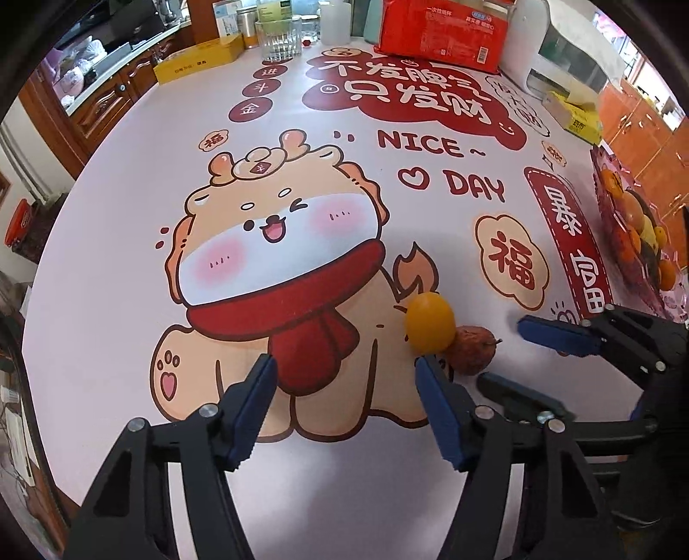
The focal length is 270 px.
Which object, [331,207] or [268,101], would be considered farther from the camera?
[268,101]

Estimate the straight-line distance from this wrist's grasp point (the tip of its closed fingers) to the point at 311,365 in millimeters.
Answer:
33

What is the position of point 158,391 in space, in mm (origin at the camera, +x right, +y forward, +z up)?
(-129, 142, -69)

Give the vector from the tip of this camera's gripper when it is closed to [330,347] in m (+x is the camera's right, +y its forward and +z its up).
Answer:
(-0.008, 0.030, 0.001)

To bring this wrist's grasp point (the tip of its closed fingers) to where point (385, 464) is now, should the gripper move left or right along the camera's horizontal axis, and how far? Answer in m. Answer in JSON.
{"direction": "right", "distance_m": 0.026}

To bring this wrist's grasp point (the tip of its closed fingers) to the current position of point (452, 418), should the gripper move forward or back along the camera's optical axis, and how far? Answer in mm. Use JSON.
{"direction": "back", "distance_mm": 57}

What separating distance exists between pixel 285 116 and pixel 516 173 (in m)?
0.270

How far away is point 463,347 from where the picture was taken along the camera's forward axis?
14.1 cm

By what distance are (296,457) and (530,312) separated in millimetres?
200

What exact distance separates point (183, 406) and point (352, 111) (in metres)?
0.325

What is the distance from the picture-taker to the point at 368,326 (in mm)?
166

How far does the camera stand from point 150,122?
259 millimetres

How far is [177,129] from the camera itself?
24.4 centimetres

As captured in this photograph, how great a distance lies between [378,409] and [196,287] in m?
0.149

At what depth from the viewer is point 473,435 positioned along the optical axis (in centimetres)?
6.6

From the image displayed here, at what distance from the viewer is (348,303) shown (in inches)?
6.72

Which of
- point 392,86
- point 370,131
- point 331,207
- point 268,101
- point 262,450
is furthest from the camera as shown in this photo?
point 392,86

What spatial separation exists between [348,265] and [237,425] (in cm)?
13.1

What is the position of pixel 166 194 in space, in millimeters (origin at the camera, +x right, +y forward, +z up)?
(-172, 203, 95)

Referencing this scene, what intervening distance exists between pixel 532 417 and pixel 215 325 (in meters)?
0.191

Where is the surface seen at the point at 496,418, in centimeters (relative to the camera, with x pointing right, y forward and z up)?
(5.0, 6.8, -4.1)

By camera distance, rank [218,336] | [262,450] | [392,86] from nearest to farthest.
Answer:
[262,450] < [218,336] < [392,86]

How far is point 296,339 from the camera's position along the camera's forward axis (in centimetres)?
16.1

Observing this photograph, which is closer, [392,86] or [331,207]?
[331,207]

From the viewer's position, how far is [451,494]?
4.96 inches

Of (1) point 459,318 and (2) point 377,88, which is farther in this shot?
(2) point 377,88

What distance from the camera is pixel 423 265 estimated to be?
0.183 metres
